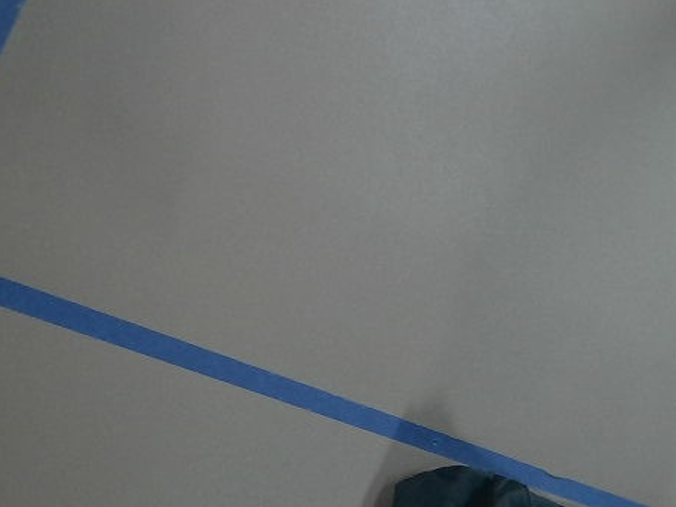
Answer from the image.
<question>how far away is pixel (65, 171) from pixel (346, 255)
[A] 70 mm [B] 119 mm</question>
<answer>[B] 119 mm</answer>
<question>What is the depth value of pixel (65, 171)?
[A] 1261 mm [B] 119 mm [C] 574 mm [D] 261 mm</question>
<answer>[D] 261 mm</answer>
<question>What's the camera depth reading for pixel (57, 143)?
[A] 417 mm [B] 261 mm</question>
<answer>[B] 261 mm</answer>
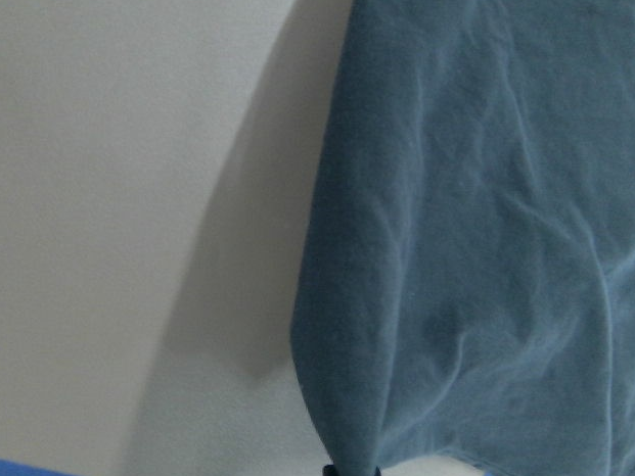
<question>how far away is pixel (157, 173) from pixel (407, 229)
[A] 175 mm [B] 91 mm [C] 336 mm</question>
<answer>[B] 91 mm</answer>
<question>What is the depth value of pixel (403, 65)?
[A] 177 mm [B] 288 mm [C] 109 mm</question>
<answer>[A] 177 mm</answer>
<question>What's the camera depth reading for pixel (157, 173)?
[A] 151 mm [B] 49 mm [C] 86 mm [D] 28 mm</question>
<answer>[A] 151 mm</answer>
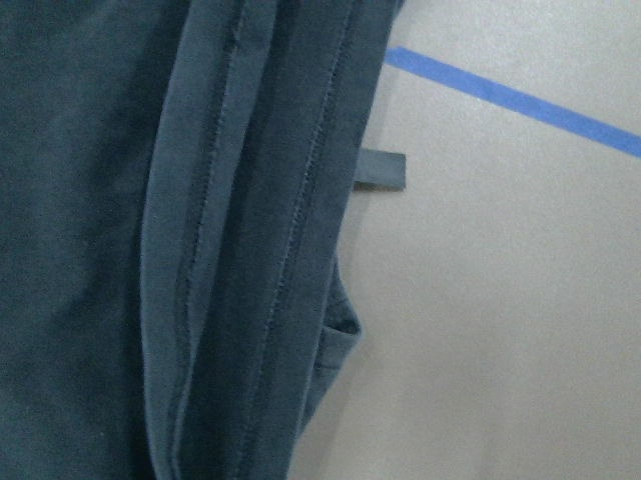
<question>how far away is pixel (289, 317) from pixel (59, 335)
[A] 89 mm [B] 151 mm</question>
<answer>[A] 89 mm</answer>
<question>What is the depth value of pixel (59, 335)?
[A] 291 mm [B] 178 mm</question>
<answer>[B] 178 mm</answer>
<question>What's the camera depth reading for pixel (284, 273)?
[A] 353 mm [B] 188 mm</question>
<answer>[B] 188 mm</answer>
